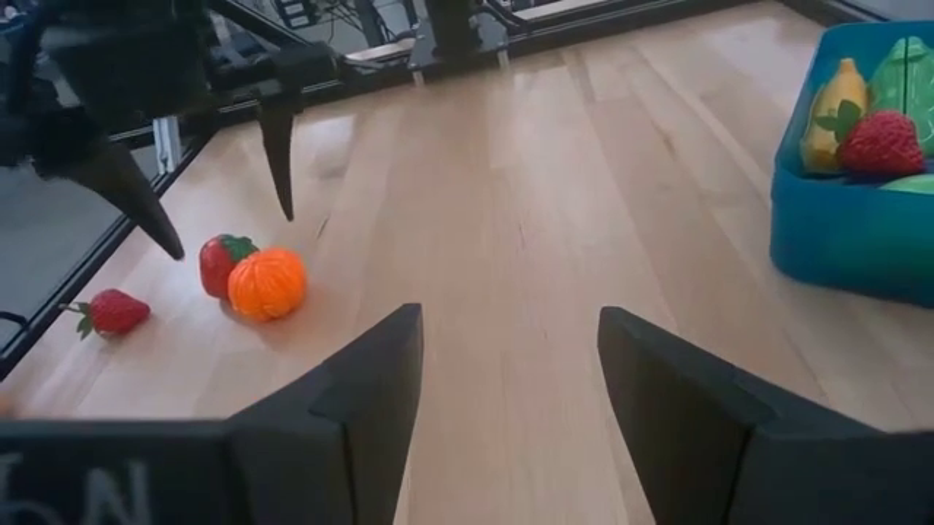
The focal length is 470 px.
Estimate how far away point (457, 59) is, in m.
0.58
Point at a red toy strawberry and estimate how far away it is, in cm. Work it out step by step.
Pixel: (114, 312)
Endpoints: (100, 293), (115, 334)
Apparent span = sqrt((115 - 100)^2 + (334 - 293)^2) = 44 px
Actual span: about 3.3 cm
Distance from the camera = focal length * actual span / apparent span = 470 * 3.3 / 44 = 35.2 cm
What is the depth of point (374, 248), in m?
0.36
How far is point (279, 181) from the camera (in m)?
0.30
